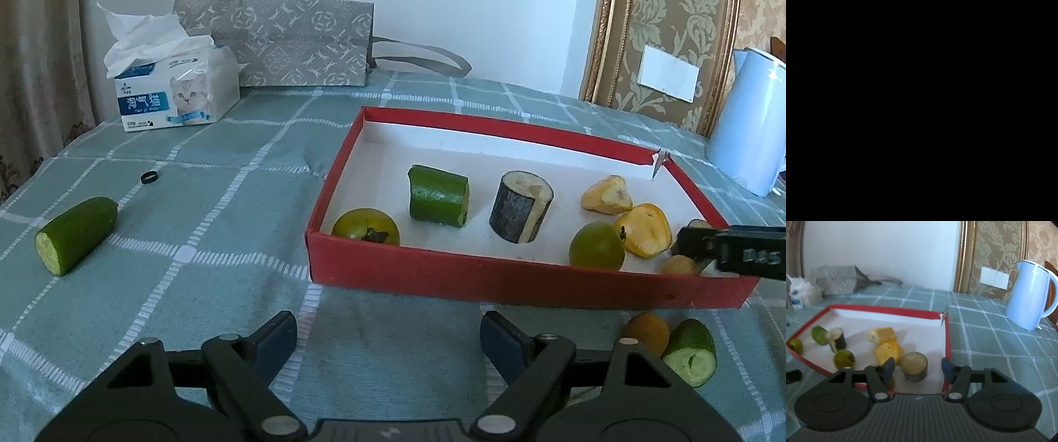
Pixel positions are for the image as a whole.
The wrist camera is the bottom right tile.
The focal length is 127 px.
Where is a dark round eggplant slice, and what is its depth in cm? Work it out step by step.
Position in the image: (914, 366)
Opposite edges: (913, 381), (914, 351)
Size in the image = √((914 - 913)² + (381 - 351)²) = 30 px
Actual size ≈ 4.1 cm
Distance from the camera = focal length × actual size / size in the image = 127 × 4.1 / 30 = 17.4 cm
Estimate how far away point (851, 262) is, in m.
0.67
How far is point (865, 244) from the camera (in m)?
0.61
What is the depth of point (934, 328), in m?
0.28
